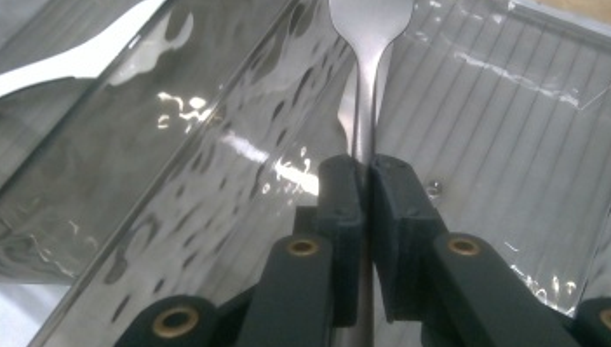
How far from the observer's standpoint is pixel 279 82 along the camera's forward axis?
151 mm

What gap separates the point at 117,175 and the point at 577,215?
8.06 inches

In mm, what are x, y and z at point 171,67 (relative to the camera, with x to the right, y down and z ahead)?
(-54, -43, 155)

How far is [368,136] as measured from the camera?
90mm

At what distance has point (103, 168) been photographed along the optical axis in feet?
0.493

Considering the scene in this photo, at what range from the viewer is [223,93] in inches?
4.86

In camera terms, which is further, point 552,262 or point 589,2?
point 589,2

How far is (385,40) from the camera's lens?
0.088 m

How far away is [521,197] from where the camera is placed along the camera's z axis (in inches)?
6.86

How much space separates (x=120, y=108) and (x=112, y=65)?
17 mm

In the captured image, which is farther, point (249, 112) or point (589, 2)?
point (589, 2)

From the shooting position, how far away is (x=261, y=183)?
0.608ft

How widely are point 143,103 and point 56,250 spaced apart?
65 millimetres

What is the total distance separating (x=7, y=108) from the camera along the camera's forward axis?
222 mm

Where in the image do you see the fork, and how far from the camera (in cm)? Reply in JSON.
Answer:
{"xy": [369, 30], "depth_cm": 8.8}

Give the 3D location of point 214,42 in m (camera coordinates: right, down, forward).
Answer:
(-0.041, -0.059, 0.171)

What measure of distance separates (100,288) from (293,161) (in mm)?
101

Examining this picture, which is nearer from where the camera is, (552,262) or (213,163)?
(213,163)
